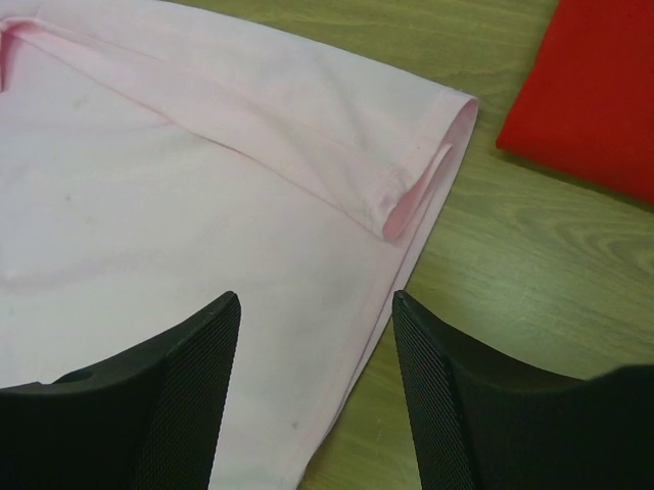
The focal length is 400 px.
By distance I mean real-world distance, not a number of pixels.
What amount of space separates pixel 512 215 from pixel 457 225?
0.103 feet

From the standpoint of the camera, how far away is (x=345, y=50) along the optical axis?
267 mm

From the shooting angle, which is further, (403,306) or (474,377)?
(403,306)

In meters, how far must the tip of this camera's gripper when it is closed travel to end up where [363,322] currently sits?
0.105

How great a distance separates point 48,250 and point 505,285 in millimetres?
332

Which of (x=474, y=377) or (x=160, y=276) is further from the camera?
(x=160, y=276)

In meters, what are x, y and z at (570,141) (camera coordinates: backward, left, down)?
(-0.201, -0.122, -0.054)

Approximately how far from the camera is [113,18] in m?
0.307

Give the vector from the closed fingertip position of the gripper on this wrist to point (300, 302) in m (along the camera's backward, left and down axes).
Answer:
(-0.108, 0.012, 0.016)

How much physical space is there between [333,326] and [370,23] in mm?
199

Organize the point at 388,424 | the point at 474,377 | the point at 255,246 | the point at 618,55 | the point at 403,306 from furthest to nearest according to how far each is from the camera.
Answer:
the point at 255,246
the point at 388,424
the point at 618,55
the point at 403,306
the point at 474,377

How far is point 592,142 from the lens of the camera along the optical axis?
19.8 centimetres

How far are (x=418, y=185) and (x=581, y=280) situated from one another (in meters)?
0.105

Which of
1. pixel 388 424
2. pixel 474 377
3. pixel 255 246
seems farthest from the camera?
pixel 255 246

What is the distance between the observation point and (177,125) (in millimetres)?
288

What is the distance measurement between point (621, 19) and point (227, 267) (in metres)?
0.262

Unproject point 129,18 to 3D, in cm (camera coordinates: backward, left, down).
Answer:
(-30.3, 15.4, -17.5)

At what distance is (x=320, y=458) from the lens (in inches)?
9.77

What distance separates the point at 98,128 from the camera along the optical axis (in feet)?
1.009

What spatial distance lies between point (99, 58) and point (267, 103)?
151mm

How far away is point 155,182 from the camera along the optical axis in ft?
0.950

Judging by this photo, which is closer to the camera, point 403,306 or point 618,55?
point 403,306

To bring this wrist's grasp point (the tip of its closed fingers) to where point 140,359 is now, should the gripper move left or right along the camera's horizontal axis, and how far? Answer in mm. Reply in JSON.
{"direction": "left", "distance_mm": 35}

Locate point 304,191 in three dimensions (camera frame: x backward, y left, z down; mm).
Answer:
(-261, 17, -36)

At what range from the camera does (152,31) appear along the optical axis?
297 mm

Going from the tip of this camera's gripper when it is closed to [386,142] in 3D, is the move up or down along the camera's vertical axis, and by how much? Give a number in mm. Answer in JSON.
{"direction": "up", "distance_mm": 83}

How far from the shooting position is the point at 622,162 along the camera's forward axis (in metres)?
0.196
